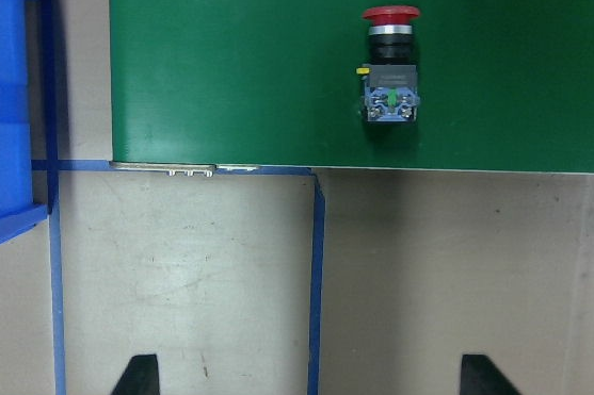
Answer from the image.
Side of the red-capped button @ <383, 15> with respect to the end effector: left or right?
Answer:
right
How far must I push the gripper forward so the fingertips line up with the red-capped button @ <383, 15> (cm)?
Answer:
roughly 20.7 centimetres
